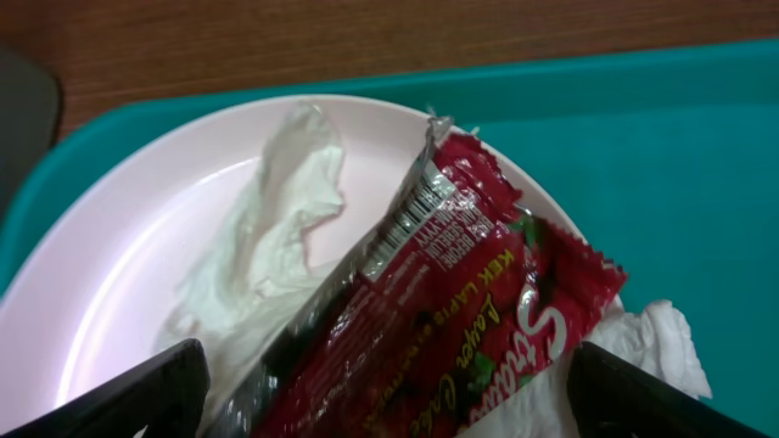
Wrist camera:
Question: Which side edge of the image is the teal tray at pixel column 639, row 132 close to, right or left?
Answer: right

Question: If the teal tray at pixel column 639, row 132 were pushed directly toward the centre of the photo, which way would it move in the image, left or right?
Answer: left

